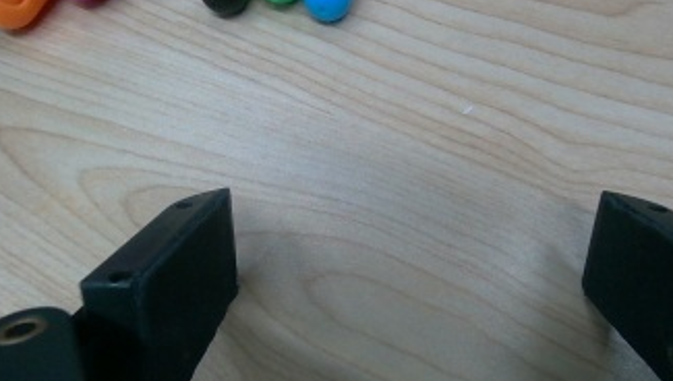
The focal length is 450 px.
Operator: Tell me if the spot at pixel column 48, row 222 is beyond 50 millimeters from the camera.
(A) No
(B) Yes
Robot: B
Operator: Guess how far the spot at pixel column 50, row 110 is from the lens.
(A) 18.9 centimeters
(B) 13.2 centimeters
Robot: B
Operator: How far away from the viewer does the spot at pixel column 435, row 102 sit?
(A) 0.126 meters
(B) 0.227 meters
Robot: A
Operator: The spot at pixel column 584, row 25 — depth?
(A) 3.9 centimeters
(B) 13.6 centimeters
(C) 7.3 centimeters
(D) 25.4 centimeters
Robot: B
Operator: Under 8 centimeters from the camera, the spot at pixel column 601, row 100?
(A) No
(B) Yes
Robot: A
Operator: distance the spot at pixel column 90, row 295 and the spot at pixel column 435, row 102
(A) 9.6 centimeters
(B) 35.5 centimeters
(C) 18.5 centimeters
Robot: A
